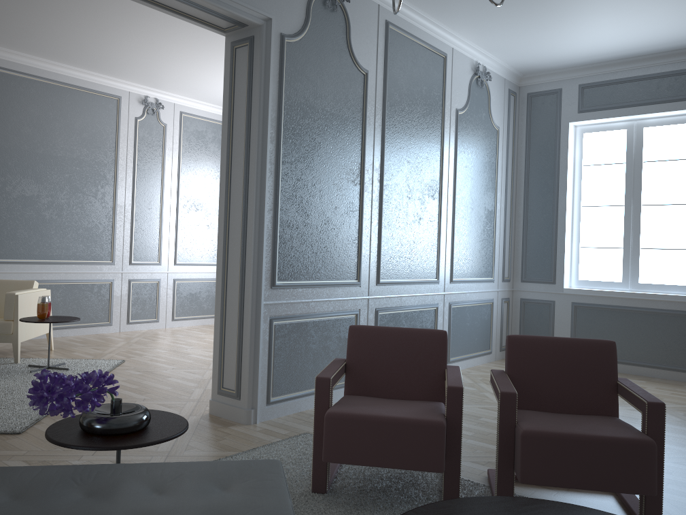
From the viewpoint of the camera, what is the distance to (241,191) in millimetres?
3369

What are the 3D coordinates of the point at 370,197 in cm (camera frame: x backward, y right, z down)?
(-408, 18, -41)

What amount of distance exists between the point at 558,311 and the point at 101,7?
4.66 meters

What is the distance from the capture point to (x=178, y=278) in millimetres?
7232

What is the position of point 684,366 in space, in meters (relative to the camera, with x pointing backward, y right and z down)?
(-4.98, 2.82, 0.89)

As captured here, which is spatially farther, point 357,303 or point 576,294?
point 576,294

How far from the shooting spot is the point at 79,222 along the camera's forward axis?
626cm

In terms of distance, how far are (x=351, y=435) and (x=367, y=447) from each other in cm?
7

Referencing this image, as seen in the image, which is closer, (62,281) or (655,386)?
(655,386)

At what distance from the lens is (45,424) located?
317 cm

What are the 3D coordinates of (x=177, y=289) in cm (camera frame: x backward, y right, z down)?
(-723, -198, 38)

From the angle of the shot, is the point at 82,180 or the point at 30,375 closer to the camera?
the point at 30,375

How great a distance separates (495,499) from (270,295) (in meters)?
1.87

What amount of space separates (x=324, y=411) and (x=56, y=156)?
4.92 meters

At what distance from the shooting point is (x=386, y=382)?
2.67 meters

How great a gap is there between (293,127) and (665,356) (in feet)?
12.3

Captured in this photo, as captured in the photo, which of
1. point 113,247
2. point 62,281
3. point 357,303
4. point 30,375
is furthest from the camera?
point 113,247

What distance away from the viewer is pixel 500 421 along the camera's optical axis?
2230mm

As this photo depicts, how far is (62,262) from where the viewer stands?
6.12 metres

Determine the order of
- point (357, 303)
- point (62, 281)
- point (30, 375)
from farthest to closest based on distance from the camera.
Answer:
point (62, 281) > point (30, 375) > point (357, 303)

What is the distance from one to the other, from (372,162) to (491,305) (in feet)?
7.14

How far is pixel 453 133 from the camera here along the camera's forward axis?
494 centimetres

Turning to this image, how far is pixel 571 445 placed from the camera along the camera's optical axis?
2.07 metres
